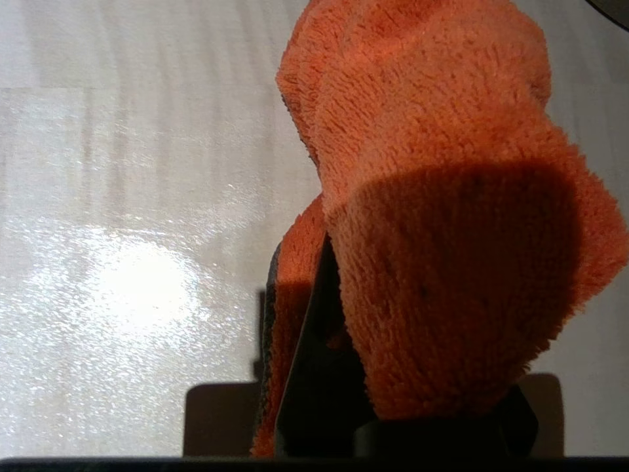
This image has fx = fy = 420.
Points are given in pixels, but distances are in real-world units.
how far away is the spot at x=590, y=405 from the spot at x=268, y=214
approximately 12.3 centimetres

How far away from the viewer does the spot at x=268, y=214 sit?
approximately 13.1 centimetres

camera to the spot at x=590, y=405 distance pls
approximately 13.2 centimetres

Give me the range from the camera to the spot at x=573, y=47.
approximately 14.7 centimetres

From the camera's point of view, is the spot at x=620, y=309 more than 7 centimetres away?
yes

